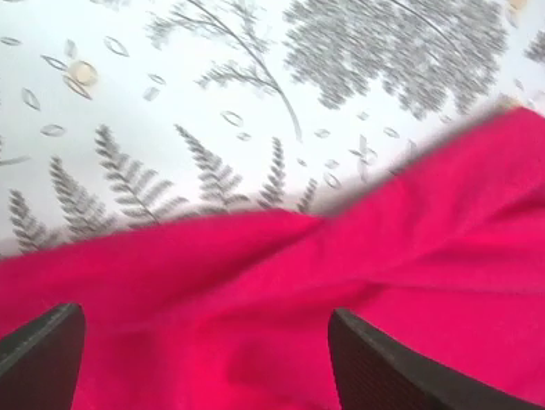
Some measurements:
In this image, the depth of pixel (379, 10) is roughly 23.2 centimeters.
The distance between the camera and pixel (338, 261) comes out to 22.9 centimeters.
Along the optical axis, pixel (508, 328) is offset behind pixel (199, 104) by 14.4 centimeters.
Pixel (219, 35) has a depth from the camera of 19.9 centimeters.
